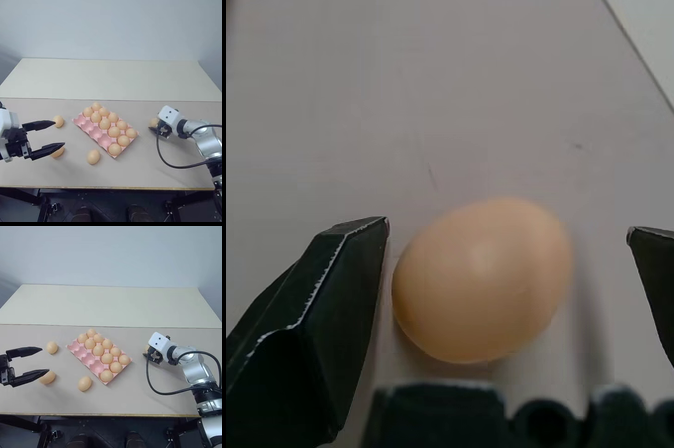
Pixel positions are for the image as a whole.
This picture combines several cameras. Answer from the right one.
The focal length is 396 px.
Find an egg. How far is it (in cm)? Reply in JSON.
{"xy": [483, 277], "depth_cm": 8.6}
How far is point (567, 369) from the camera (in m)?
0.113
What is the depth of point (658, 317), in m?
0.088
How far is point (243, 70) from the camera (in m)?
0.110
